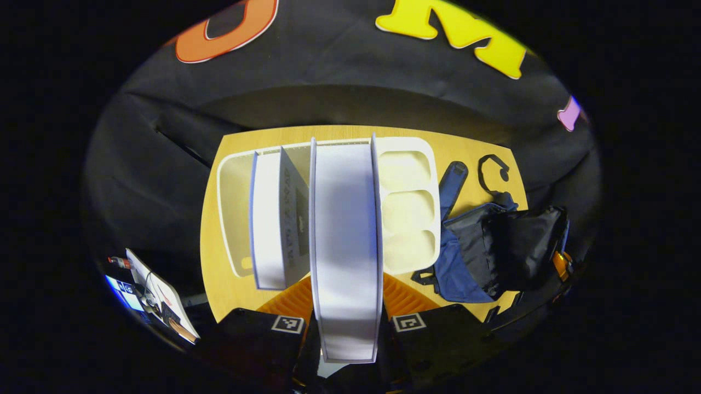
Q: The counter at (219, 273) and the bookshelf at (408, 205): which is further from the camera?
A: the counter
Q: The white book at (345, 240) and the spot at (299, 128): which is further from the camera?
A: the spot at (299, 128)
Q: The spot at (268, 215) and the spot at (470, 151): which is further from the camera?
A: the spot at (470, 151)
